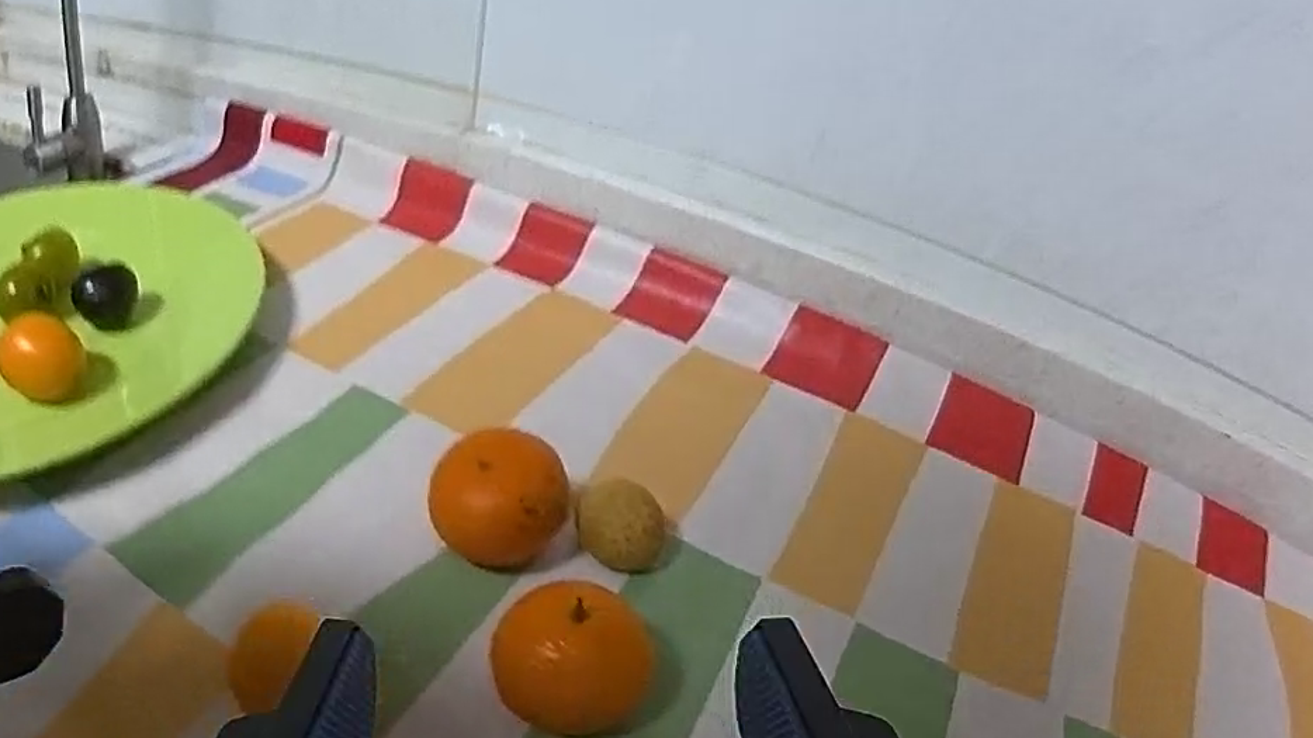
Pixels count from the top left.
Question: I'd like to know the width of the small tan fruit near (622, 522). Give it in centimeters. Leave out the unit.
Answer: 2.8

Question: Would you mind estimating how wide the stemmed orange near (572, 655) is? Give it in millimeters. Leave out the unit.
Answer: 42

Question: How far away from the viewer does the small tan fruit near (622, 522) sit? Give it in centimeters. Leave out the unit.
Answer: 25.1

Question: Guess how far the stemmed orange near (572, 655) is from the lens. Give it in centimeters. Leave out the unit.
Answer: 19.8

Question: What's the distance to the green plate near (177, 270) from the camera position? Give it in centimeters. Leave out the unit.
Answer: 34.6

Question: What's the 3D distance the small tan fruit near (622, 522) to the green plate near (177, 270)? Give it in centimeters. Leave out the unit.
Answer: 22.5

